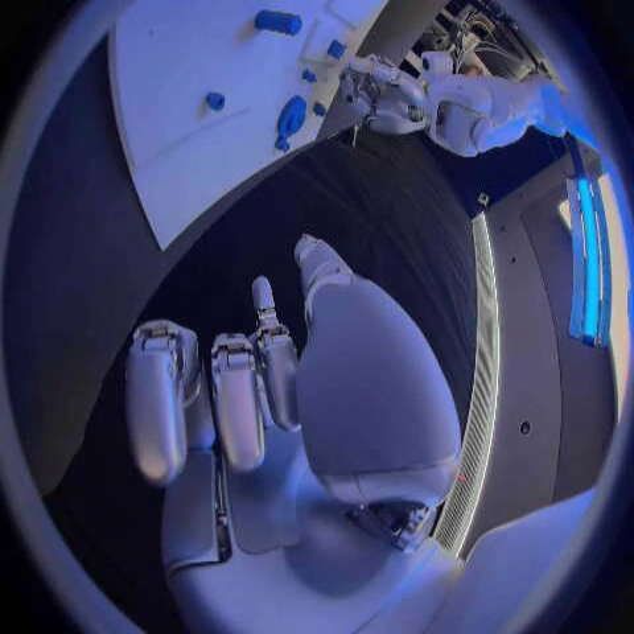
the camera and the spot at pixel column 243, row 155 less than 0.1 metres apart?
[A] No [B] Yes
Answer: A
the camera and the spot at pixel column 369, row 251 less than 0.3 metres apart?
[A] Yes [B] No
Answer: B
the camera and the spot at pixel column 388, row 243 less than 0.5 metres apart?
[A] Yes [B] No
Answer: B
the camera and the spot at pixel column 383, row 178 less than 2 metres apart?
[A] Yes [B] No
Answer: A
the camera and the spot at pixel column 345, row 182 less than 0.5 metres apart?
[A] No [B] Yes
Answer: A
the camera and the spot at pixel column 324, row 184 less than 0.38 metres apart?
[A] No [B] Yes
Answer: A
